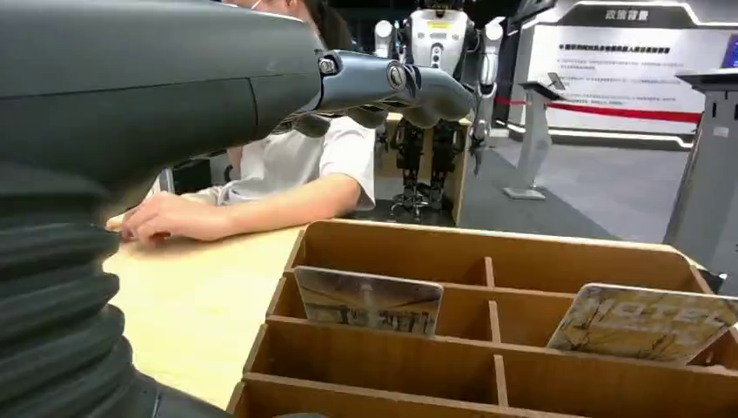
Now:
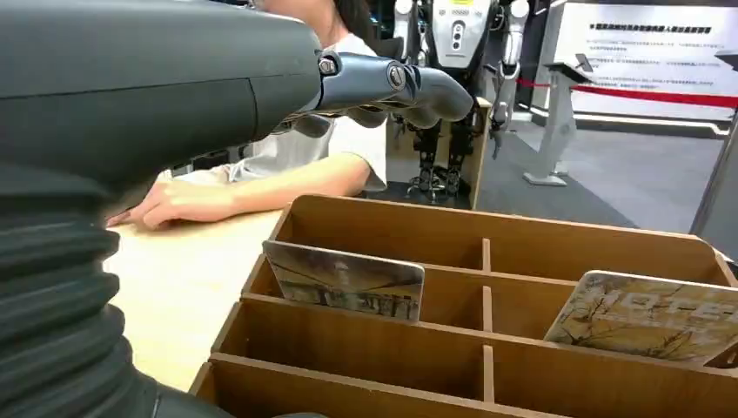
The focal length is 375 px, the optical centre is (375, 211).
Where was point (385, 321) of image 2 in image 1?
[404, 337]
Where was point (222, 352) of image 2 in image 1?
[254, 372]
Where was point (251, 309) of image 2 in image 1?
[276, 330]
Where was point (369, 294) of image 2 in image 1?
[389, 312]
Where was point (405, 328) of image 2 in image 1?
[422, 342]
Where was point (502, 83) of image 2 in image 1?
[480, 101]
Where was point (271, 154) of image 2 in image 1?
[258, 177]
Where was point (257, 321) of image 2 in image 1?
[282, 342]
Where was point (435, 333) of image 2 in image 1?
[450, 346]
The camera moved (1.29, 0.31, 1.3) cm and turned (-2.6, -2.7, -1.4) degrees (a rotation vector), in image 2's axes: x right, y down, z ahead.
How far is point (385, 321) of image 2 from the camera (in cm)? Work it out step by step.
Match in image 1: (404, 337)
Lens distortion: small
Corrected for the turn = (404, 337) rotated by (2.6, 2.7, 1.4) degrees = (418, 320)
Parallax in x = 418 − 385 = 33 px
Pixels from centre = 418 − 375 = 43 px
Depth = (focal length × move right − pixels from centre × move ahead) / parallax = (375 × 1.29 − 43 × 1.3) / 33 = (483.75 − 55.9) / 33 = 427.85 / 33 = 13.0 cm
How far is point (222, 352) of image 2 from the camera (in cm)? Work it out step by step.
Match in image 1: (254, 372)
Lens distortion: small
Corrected for the turn = (254, 372) rotated by (2.6, 2.7, 1.4) degrees = (272, 347)
Parallax in x = 272 − 222 = 50 px
Pixels from centre = 272 − 375 = -103 px
Depth = (focal length × move right − pixels from centre × move ahead) / parallax = (375 × 1.29 − (-103) × 1.3) / 50 = (483.75 − (-133.9)) / 50 = 617.65 / 50 = 12.4 cm
